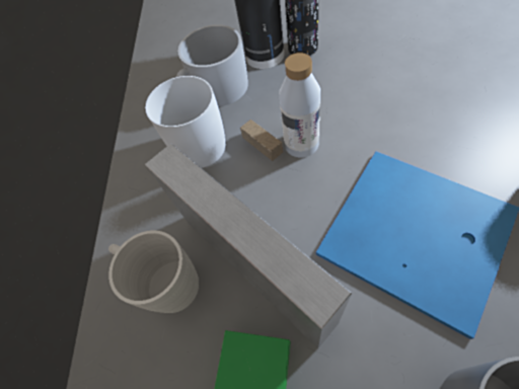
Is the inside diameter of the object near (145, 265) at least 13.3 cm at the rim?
no
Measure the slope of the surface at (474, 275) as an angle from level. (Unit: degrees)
0°
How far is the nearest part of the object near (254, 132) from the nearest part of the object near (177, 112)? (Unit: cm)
2.4 cm
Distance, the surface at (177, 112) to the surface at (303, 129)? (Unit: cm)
19.5 cm
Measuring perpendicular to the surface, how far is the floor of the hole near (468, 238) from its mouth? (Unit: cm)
0.5 cm
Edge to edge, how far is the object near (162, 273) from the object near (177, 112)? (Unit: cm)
13.1 cm
